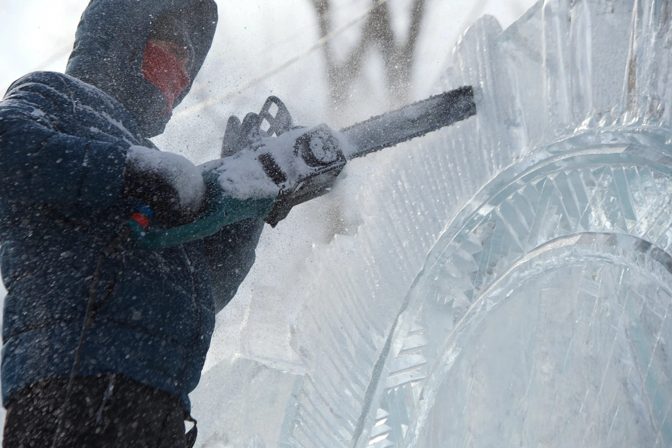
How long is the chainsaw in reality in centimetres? 82 cm, roughly.
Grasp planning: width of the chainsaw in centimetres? roughly 24 cm
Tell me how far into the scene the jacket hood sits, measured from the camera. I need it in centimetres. 190 cm from the camera.
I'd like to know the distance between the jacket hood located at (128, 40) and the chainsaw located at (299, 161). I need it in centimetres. I'd say 66 cm.
